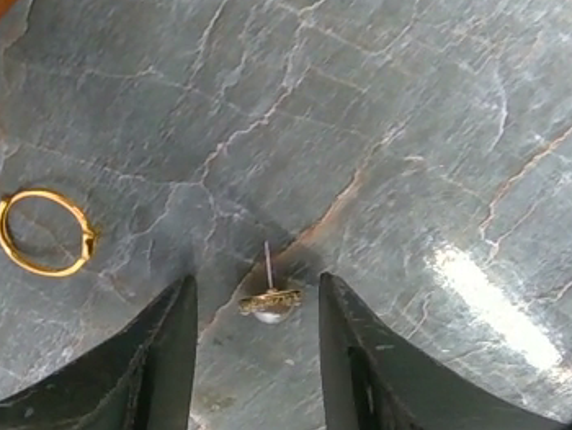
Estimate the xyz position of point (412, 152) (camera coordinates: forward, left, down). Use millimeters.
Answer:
(140, -27, -13)

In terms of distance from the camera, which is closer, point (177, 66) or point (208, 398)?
point (177, 66)

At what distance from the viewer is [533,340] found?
175 mm

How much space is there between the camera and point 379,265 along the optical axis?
15.5cm

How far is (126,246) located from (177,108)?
0.115 ft

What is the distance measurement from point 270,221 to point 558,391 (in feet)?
0.347

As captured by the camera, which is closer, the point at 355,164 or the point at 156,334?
the point at 156,334

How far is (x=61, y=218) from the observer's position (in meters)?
0.137

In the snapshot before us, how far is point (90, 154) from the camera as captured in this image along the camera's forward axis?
0.130m

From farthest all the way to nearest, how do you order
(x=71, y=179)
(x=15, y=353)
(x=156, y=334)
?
(x=15, y=353) → (x=71, y=179) → (x=156, y=334)

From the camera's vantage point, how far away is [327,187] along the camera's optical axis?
141 millimetres

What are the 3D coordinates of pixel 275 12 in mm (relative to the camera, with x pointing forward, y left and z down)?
(120, 2, -38)

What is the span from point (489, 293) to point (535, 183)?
3.2cm

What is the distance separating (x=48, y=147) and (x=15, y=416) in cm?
7.0

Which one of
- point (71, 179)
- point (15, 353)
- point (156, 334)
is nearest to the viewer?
point (156, 334)

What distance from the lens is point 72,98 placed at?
0.404ft

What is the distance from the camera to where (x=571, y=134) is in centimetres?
14.3

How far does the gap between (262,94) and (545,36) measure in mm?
58

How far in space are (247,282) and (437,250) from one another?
0.046m

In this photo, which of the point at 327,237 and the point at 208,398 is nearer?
the point at 327,237

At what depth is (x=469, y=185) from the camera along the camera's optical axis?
0.146m

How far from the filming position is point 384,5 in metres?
0.122

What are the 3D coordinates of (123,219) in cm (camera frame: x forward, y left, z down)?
(13.9, 3.6, 0.1)
